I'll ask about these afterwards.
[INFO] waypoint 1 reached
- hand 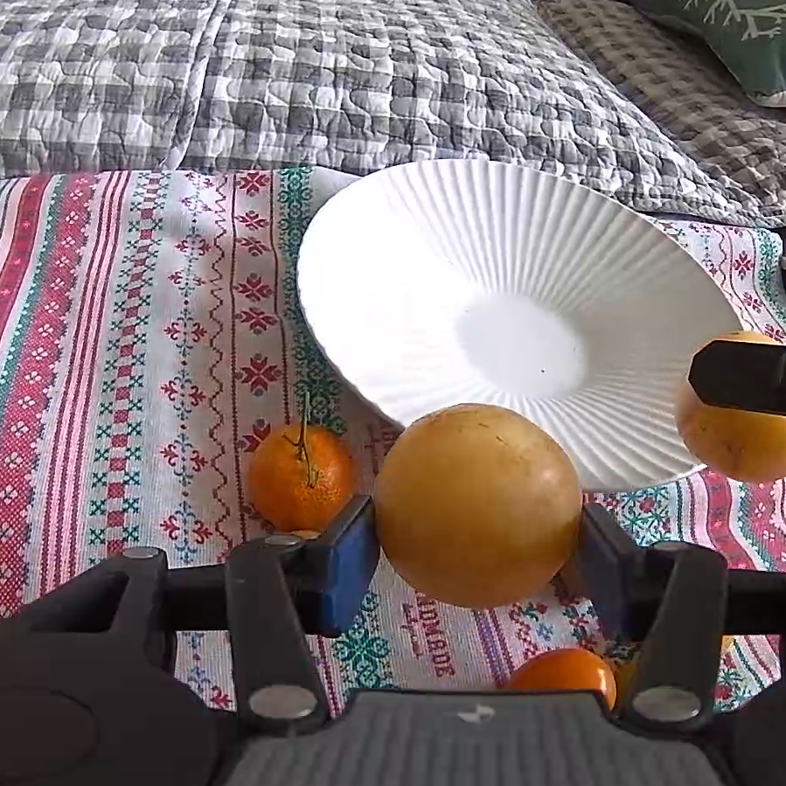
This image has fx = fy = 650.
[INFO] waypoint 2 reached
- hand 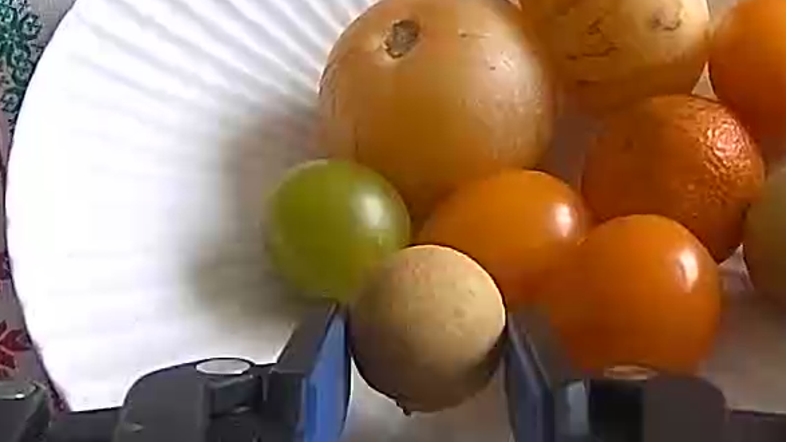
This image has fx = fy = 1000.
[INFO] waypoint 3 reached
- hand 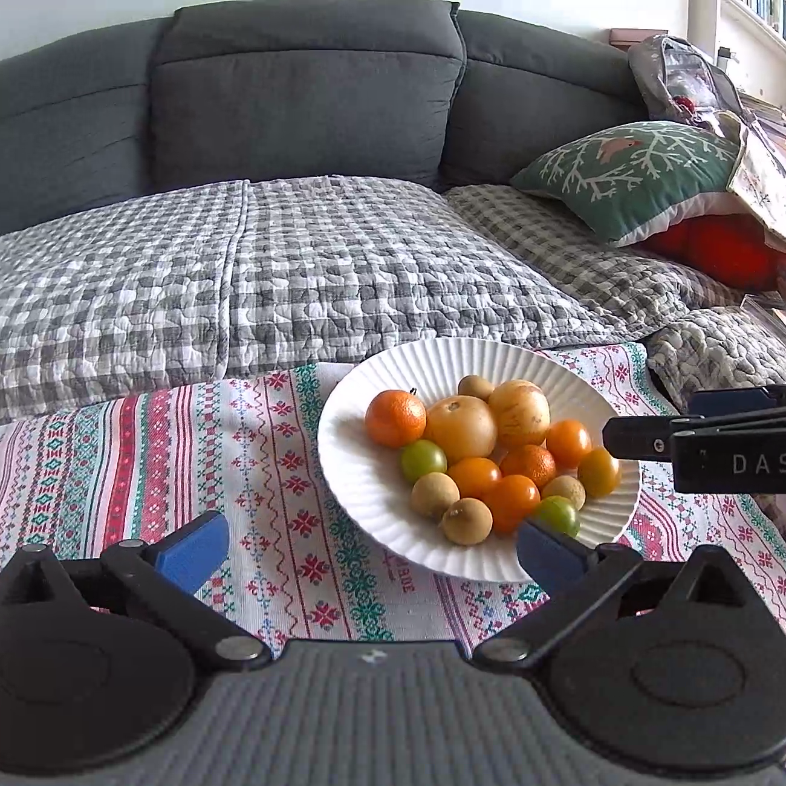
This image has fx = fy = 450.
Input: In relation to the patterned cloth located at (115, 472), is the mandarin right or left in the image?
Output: right
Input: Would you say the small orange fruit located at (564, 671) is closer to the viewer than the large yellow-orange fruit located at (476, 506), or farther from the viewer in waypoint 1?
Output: farther
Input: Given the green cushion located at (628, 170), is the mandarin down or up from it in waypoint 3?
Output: down
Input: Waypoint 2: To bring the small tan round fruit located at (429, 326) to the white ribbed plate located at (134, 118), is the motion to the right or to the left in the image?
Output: left
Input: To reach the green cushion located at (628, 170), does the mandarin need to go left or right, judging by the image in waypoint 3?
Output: right
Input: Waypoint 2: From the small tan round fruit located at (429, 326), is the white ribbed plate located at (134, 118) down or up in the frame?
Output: up
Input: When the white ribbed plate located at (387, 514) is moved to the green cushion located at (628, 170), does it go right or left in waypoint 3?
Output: right
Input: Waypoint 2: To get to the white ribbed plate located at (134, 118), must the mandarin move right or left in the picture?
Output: left
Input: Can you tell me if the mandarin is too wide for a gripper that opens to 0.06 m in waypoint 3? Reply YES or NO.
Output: NO
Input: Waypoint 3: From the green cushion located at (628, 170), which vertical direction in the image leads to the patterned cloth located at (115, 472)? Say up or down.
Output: down
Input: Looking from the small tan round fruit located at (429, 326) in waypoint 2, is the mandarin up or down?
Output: up
